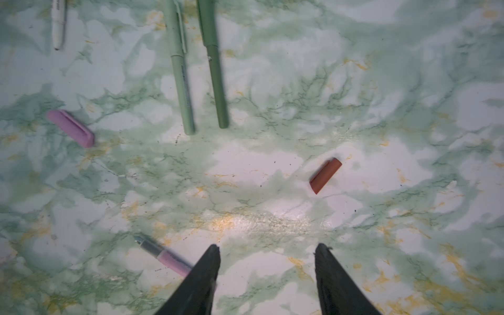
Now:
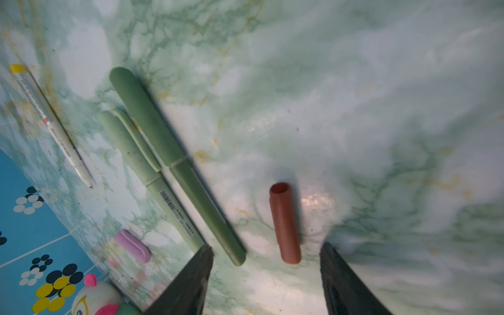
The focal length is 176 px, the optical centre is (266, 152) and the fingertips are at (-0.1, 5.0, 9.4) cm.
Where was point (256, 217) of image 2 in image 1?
[247, 97]
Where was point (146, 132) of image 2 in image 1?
[205, 21]
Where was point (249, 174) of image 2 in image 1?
[255, 69]
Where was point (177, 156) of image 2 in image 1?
[216, 43]
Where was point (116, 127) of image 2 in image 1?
[173, 10]
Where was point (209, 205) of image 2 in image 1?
[220, 85]
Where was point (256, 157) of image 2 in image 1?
[263, 61]
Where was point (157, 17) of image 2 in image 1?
out of view
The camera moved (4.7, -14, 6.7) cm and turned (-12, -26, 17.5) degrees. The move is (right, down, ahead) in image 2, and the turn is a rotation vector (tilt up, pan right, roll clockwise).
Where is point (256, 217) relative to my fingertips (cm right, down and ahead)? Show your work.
Same point in image 1: (247, 97)
Lens distortion: small
With the camera's turn undone = (247, 97) rotated by (12, 26, -17.5) degrees = (306, 47)
Disparity in y = 47 - 217 = -170 px
Pixels from centre = 47 - 152 = -105 px
Depth = (focal length * move down - pixels from centre * move ahead) / disparity = (176 * (-14) - (-105) * 6.7) / (-170) = (-2464 - (-703.5)) / (-170) = -1760.5 / (-170) = 10.4 cm
Right of the camera: about -0.6 cm
Down from the camera: about 3.6 cm
From the fingertips = (right, down, depth) - fingertips = (-0.6, 3.6, 10.4) - (-0.1, 5.0, 9.4) = (-0.5, -1.4, 1.0) cm
Would closing now pinch that exact spot? no
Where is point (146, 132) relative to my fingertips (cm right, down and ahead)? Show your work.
Same point in image 1: (205, 21)
Lens distortion: small, but non-square pixels can throw off triangulation
Depth: about 10.5 cm
Right of the camera = (x - centre x) * depth / focal length = (146 - 266) * 10.5 / 176 = -7.2 cm
Down from the camera = (y - centre y) * depth / focal length = (132 - 152) * 10.5 / 176 = -1.2 cm
From the fingertips = (right, down, depth) - fingertips = (-7.2, -1.2, 10.5) - (-0.1, 5.0, 9.4) = (-7.1, -6.2, 1.1) cm
Would closing now pinch that exact spot? no
